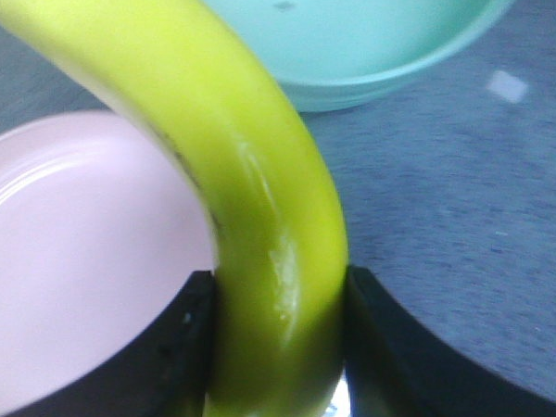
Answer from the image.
What's farther from the viewpoint: the green bowl at [352, 47] or the banana at [260, 205]?
Answer: green bowl
Identify whichever of the spot at pixel [304, 146] and the pink plate at [75, 260] lies farther from the camera.
Answer: pink plate at [75, 260]
Estimate how far from the lens the spot at pixel [276, 365] is. (in centimetres)
Answer: 10.2
How far off is the spot at pixel [253, 202] from whoever took this picture (centimetres)?
Answer: 9.8
